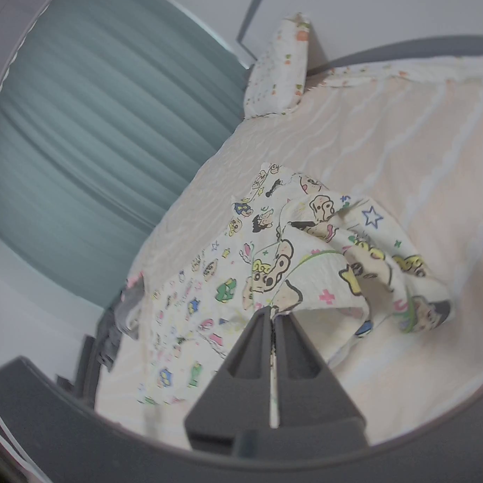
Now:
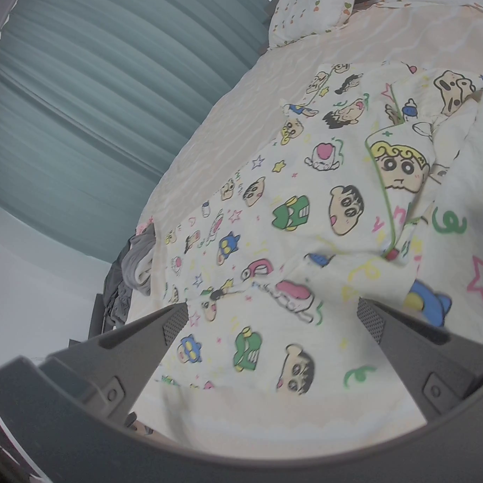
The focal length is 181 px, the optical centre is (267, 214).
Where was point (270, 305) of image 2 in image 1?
[207, 348]
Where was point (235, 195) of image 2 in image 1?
[200, 269]
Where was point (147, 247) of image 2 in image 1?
[137, 299]
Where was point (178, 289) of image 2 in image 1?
[159, 336]
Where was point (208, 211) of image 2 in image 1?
[183, 278]
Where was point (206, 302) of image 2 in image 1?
[175, 345]
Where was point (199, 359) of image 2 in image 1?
[170, 384]
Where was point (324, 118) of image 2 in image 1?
[253, 220]
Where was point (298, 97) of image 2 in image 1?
[248, 189]
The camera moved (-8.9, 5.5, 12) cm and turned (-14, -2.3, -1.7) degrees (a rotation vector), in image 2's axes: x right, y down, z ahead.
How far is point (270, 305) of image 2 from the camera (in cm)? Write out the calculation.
Same point in image 1: (207, 348)
Lens distortion: too large to triangulate
Estimated depth ≈ 15.8 cm
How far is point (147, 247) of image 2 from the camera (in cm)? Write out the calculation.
Same point in image 1: (137, 299)
Lens distortion: too large to triangulate
Estimated depth ≈ 53.2 cm
